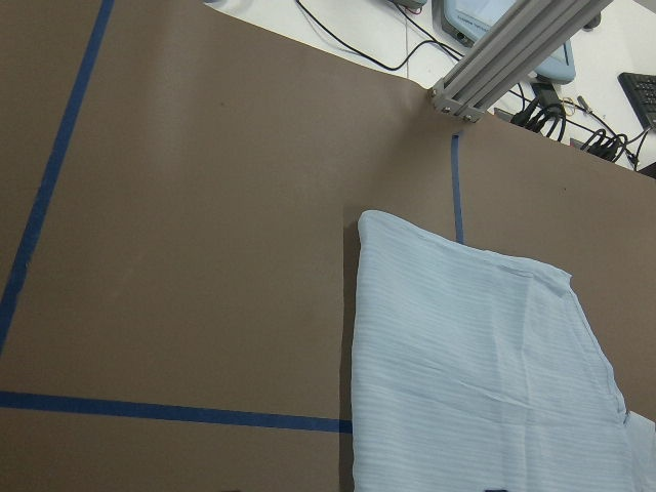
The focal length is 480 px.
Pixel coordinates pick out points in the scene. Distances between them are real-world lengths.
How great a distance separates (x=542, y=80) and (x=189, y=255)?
786 millimetres

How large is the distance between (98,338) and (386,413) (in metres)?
0.238

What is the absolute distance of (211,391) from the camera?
0.364 metres

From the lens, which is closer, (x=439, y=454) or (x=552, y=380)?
(x=439, y=454)

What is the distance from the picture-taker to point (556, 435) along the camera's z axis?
480mm

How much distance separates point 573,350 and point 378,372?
260mm

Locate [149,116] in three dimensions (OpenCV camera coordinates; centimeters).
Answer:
(-16.0, -11.8, 42.6)

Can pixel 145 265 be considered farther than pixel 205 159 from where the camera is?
No

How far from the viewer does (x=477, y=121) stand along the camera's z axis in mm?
614

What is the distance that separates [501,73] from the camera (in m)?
0.526

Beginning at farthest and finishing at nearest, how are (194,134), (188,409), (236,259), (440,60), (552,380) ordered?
(440,60), (552,380), (194,134), (236,259), (188,409)

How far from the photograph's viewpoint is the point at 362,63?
2.353 feet

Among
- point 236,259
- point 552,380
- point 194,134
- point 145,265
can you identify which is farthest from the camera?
point 552,380

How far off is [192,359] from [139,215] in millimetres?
125

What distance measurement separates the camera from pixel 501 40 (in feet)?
1.607

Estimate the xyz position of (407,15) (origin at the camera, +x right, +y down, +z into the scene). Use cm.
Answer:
(13.3, -39.3, 80.4)

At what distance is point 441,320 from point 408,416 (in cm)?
10.6

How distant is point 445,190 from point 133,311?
0.357 metres

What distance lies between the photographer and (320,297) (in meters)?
0.432

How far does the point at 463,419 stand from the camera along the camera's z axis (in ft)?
1.451

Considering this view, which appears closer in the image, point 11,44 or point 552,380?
point 11,44

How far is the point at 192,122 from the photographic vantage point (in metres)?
0.443

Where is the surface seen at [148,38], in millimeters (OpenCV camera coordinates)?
(-173, -201, 455)
